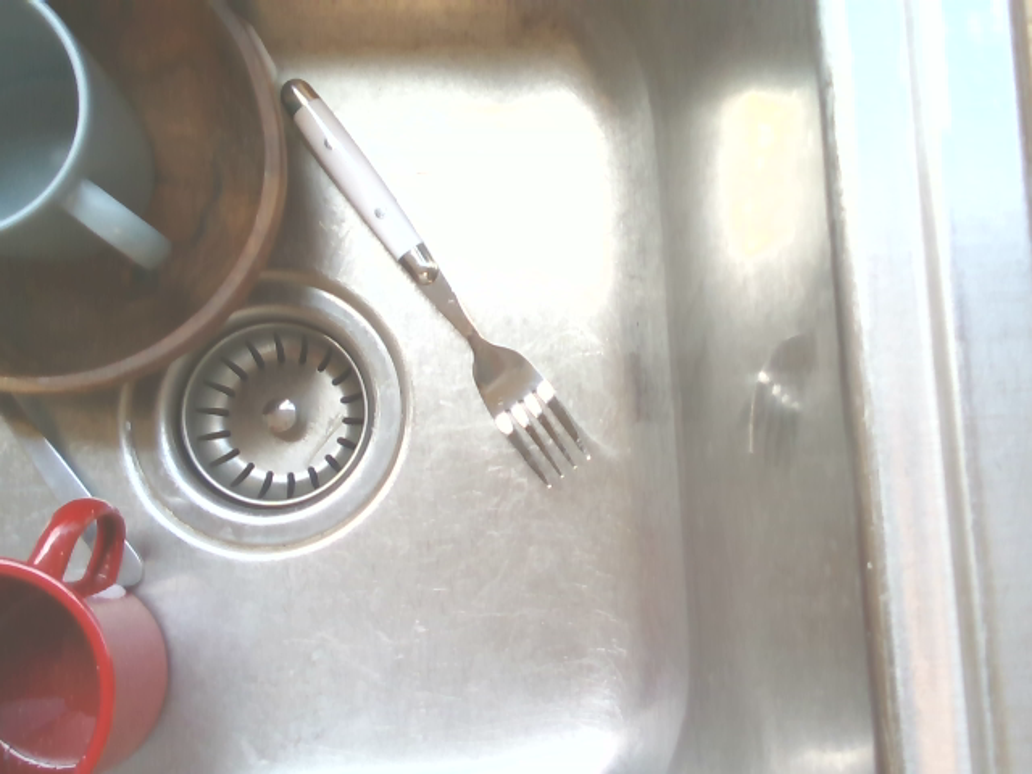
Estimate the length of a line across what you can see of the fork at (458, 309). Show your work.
True span ≈ 18.5 cm
Edge pixels: (306, 82), (559, 459)
Span in the image = √((559 − 306)² + (459 − 82)²) = 454 px
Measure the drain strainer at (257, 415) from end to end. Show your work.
True span ≈ 7.6 cm
Edge pixels: (183, 415), (368, 415)
Span in the image = 368 − 183 = 185 px
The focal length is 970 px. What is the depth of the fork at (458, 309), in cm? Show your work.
Distance from the camera = focal length × true span ÷ span in the image = 970 × 18.5 ÷ 454 = 39.5 cm
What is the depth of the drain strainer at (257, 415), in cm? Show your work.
Distance from the camera = focal length × true span ÷ span in the image = 970 × 7.6 ÷ 185 = 39.8 cm
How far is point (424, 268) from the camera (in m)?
0.405
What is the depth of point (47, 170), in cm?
39.0
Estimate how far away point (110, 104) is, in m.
0.354
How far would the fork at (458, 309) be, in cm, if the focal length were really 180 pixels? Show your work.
Distance from the camera = focal length × true span ÷ span in the image = 180 × 18.5 ÷ 454 = 7.3 cm
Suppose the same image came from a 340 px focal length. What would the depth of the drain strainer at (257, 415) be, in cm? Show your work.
Distance from the camera = focal length × true span ÷ span in the image = 340 × 7.6 ÷ 185 = 14.0 cm
